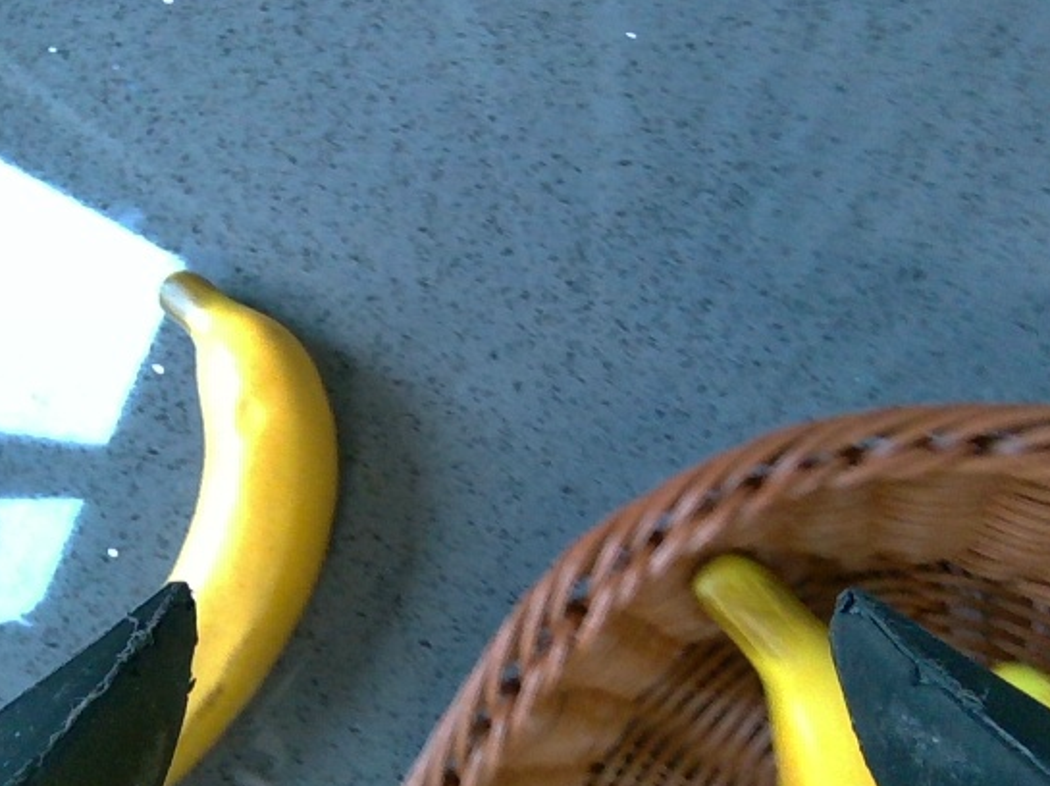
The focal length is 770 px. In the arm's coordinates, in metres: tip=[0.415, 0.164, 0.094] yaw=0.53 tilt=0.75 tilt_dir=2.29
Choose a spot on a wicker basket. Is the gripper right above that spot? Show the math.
Wicker basket: at (598, 756)
Where the gripper would land: (542, 606)
Error right in the picture ≈ 0.013 m
Error up in the picture ≈ -0.043 m
Picture right, in the arm's axes = (cos(yaw), sin(yaw)) = (cos(0.53), sin(0.53)) = (0.863, 0.506)
Picture up, in the arm's axes = (-sin(yaw), cos(yaw)) = (-0.506, 0.863)
Move = error right · picture right + error up · picture up = 0.013 · (0.863, 0.506) + (-0.043) · (-0.506, 0.863) = (0.033, -0.031) m
Target = tip + move = (0.415, 0.164) + (0.033, -0.031) = (0.448, 0.133) m
Distance to move = √(0.033² + (-0.031)²) = 0.045 m
Lined up (within 0.02 m)? 0.045 ≥ 0.02, so no
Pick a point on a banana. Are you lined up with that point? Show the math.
Banana: at (261, 524)
Where the gripper would land: (542, 606)
Error right in the picture ≈ -0.082 m
Error up in the picture ≈ 0.022 m
Picture right, in the arm's axes = (cos(yaw), sin(yaw)) = (cos(0.53), sin(0.53)) = (0.863, 0.506)
Picture up, in the arm's axes = (-sin(yaw), cos(yaw)) = (-0.506, 0.863)
Move = error right · picture right + error up · picture up = -0.082 · (0.863, 0.506) + 0.022 · (-0.506, 0.863) = (-0.082, -0.023) m
Target = tip + move = (0.415, 0.164) + (-0.082, -0.023) = (0.333, 0.141) m
Distance to move = √((-0.082)² + (-0.023)²) = 0.085 m
Lined up (within 0.02 m)? 0.085 ≥ 0.02, so no
